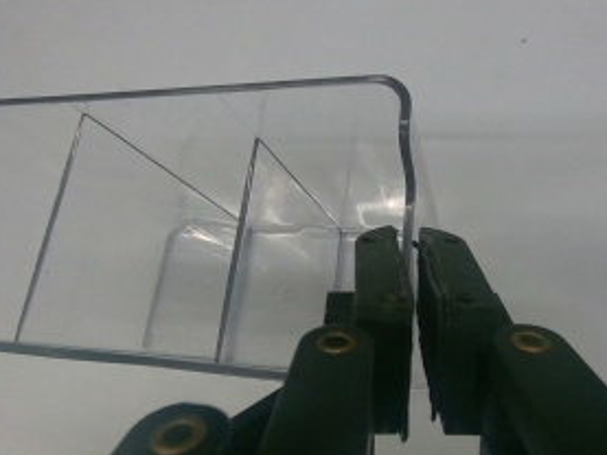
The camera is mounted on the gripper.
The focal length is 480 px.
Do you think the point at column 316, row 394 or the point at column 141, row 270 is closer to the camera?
the point at column 316, row 394

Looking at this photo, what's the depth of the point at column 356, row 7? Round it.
23 centimeters

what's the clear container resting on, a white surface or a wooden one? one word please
white

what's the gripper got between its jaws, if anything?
it has the end wall of a clear plastic container between its jaws.

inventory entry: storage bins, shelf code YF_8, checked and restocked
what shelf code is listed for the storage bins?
the storage bins are listed under shelf code YF_8.

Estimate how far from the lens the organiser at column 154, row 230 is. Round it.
23 centimeters

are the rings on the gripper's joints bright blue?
no, the rings on the joints are a brass or gold colour.

